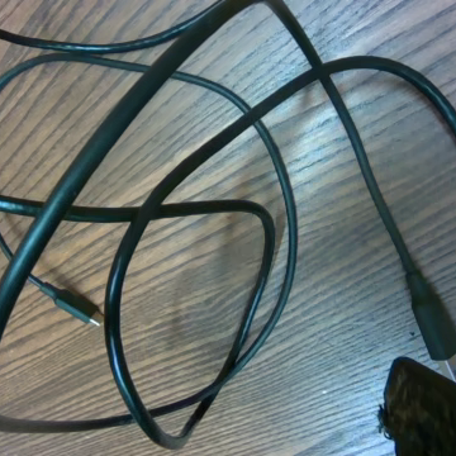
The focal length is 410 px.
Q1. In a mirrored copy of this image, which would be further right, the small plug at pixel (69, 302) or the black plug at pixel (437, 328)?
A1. the small plug

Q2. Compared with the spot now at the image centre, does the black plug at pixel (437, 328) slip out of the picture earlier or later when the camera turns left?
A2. earlier

